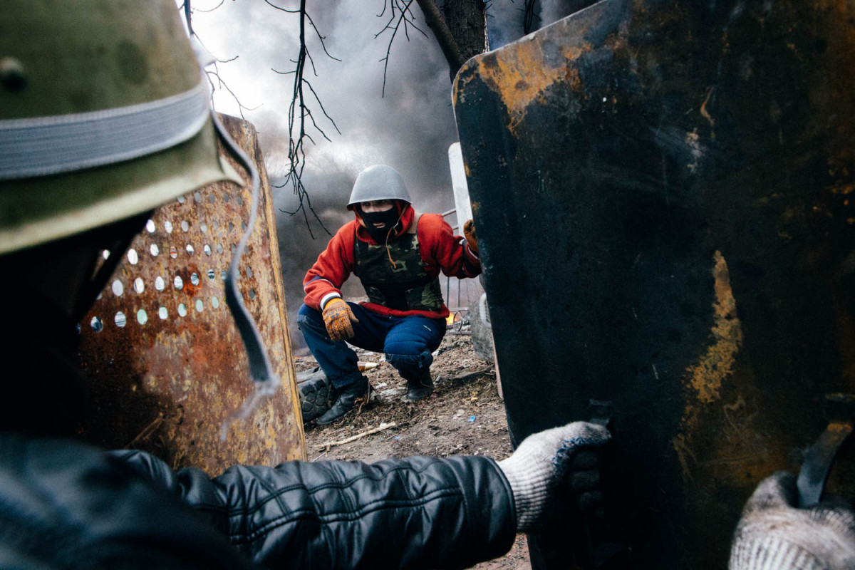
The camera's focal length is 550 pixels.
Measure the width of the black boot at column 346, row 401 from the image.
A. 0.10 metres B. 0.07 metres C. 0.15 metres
A
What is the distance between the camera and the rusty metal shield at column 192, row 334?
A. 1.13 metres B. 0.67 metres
A
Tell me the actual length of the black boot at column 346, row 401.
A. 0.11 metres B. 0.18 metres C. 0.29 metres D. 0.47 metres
C
